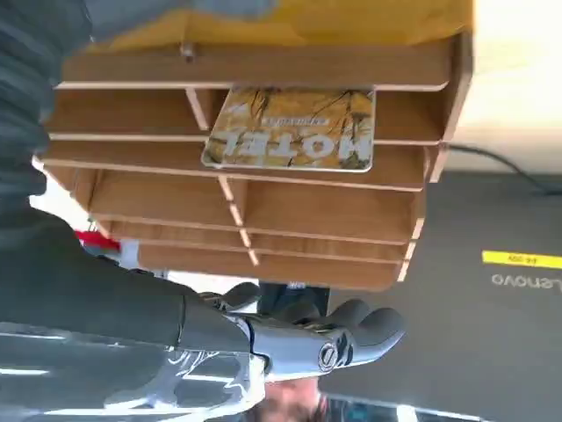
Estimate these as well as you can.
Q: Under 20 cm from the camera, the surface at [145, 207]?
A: nope
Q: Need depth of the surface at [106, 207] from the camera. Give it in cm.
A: 25.2 cm from the camera.
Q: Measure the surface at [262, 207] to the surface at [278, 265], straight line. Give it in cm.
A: About 5.5 cm apart.
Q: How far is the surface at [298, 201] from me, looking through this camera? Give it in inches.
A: 9.5 in from the camera.
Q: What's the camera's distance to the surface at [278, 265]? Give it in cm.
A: Roughly 27.6 cm from the viewpoint.
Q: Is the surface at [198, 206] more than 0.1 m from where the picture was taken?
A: yep
